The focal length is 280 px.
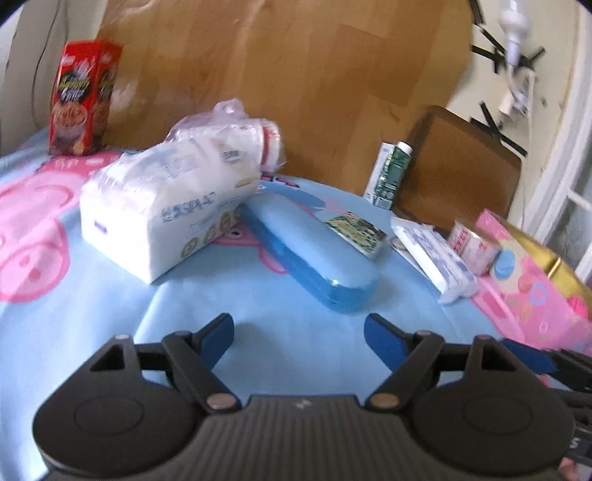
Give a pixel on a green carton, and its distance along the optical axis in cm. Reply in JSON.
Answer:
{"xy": [389, 177], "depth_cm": 47.4}

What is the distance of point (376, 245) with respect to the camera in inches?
10.60

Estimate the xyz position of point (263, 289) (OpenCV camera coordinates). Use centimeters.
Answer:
(-2.8, 2.5, 19.6)

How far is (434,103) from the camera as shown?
1.503 ft

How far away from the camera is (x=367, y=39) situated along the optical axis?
1.254 ft

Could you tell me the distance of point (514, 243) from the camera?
319 millimetres

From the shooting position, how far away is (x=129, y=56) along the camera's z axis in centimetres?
35.8

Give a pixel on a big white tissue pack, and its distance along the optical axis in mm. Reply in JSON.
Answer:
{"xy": [166, 211], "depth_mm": 149}

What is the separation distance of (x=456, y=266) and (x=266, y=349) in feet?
0.724

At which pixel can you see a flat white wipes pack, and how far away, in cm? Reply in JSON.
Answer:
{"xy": [433, 252], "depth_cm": 26.9}

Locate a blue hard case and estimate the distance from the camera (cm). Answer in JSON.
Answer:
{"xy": [310, 252], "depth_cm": 19.9}

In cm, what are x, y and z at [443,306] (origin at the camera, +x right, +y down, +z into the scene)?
(14.0, 5.1, 24.6)

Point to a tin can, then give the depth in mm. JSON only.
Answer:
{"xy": [470, 244], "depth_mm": 334}

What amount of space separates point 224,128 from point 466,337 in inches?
15.99

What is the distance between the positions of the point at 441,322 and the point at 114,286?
263 mm

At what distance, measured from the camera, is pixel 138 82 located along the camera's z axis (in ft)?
1.293

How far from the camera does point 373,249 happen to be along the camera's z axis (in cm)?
25.9

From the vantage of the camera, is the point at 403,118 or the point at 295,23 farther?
the point at 403,118

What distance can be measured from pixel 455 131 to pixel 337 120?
0.253 m

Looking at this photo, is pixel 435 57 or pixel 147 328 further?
pixel 435 57

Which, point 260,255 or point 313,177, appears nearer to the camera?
point 260,255

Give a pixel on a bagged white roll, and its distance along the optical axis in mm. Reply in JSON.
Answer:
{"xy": [236, 136], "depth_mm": 371}

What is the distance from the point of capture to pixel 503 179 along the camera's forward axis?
0.529m
